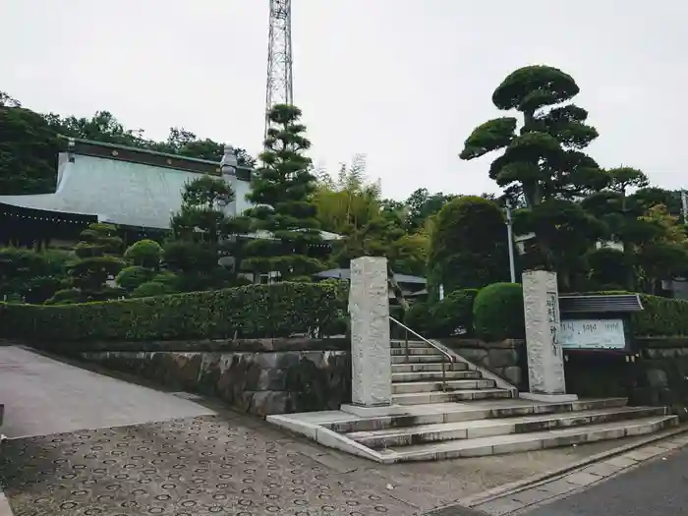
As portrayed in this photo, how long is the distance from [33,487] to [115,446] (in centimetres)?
111

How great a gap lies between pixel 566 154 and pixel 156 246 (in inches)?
405

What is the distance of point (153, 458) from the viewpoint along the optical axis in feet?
16.0

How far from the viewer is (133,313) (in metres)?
9.73

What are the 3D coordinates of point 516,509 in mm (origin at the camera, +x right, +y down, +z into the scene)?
(1433, 2091, 4184)

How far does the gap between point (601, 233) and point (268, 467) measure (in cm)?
884

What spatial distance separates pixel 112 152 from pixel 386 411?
76.0 feet

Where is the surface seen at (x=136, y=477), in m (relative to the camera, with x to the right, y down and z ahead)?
(-1.81, 1.91, 4.38)

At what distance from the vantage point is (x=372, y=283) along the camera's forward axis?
6.79 metres

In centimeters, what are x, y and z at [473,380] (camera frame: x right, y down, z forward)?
(216, 205, 840)

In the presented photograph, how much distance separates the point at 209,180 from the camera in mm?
10641

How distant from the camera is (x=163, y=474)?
4.48 meters

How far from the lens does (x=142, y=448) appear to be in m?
5.14

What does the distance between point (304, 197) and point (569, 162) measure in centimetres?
573

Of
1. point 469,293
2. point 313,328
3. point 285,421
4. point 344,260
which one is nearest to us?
point 285,421

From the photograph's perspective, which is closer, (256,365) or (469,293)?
(256,365)

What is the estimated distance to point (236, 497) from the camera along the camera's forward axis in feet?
13.4

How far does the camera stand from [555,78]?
10.7m

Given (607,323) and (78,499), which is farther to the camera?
(607,323)

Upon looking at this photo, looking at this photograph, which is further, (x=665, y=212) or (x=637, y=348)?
(x=665, y=212)

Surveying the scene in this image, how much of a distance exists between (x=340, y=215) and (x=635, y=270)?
29.0 ft

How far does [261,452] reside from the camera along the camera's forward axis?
5293 millimetres

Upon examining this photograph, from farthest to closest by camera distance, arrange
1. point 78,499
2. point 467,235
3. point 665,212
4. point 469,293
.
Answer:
point 665,212, point 467,235, point 469,293, point 78,499
